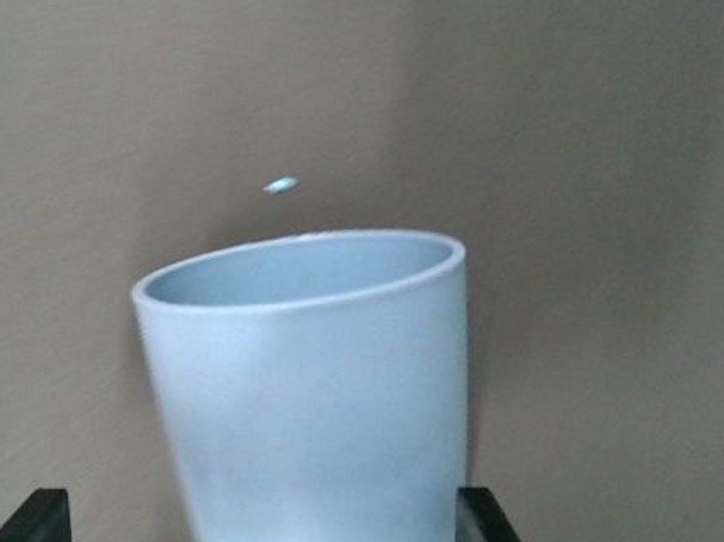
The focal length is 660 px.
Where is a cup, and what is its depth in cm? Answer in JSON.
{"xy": [306, 357], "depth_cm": 14.3}
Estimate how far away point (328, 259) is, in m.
0.193
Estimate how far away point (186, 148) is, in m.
0.192
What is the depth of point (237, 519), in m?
0.162
